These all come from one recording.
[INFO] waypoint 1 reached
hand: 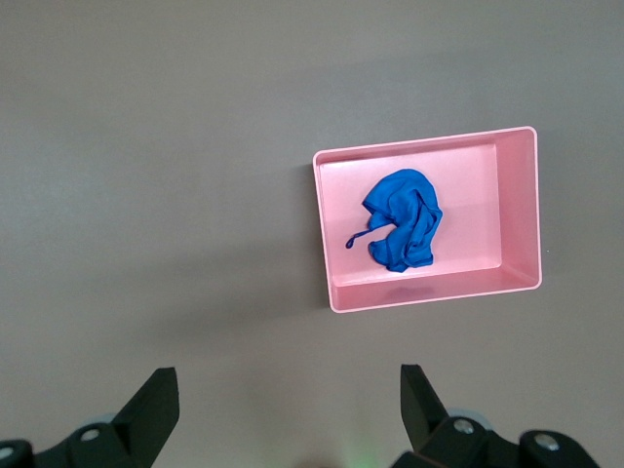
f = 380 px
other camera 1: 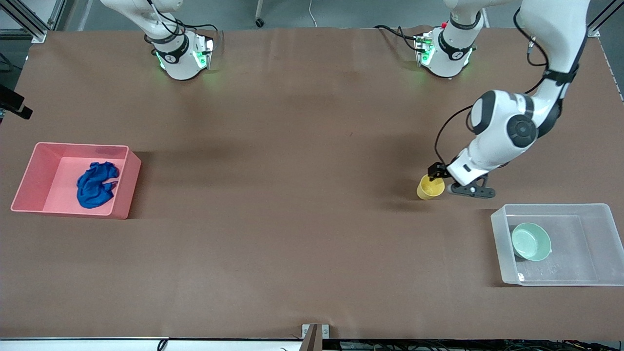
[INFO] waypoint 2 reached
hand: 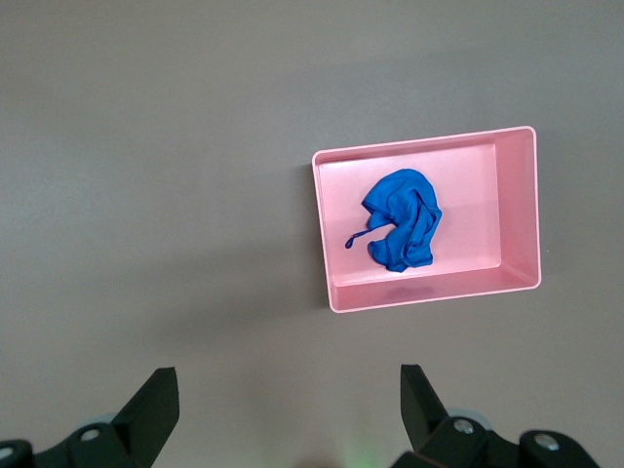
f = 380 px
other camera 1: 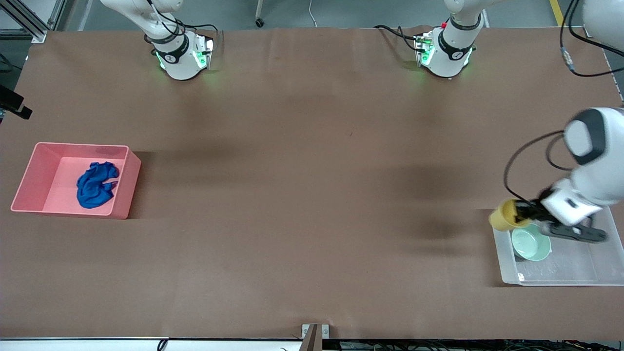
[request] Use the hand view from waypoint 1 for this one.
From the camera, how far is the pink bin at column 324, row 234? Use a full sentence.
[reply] The z-distance from the camera to the pink bin at column 324, row 234 is 57.7cm.
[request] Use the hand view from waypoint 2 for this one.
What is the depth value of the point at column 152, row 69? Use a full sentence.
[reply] Looking through the camera, the point at column 152, row 69 is about 61.3cm away.
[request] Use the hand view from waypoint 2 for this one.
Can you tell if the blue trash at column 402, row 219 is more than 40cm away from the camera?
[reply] Yes
